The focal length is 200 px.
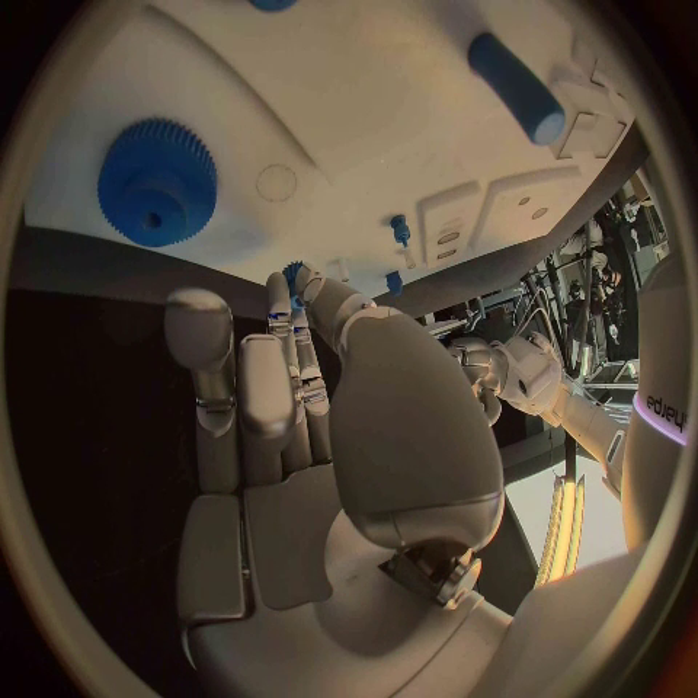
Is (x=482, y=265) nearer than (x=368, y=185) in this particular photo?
No

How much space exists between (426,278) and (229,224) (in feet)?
0.944

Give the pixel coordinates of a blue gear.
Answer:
(156, 178)

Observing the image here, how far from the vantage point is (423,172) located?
10.3 centimetres

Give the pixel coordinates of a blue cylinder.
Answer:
(512,87)

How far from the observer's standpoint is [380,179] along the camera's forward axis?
0.105 metres

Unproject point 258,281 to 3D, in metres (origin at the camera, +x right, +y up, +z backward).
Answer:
(-0.086, 0.054, -0.182)

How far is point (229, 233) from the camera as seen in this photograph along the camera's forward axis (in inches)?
4.35

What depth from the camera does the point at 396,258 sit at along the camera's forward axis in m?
0.212

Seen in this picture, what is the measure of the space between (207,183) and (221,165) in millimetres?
13

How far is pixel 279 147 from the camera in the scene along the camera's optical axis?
0.071 meters

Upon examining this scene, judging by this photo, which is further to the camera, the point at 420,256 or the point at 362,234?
the point at 420,256

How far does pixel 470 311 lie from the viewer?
1.246 metres

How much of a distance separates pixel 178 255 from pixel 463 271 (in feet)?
1.257

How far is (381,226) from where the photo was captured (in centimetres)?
15.2

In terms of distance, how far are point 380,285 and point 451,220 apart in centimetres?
14.4

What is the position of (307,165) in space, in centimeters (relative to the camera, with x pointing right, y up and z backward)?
(-1.9, 7.7, -8.5)

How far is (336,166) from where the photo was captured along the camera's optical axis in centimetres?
8.8

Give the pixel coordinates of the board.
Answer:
[364,102]

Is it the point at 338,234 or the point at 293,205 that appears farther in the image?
the point at 338,234
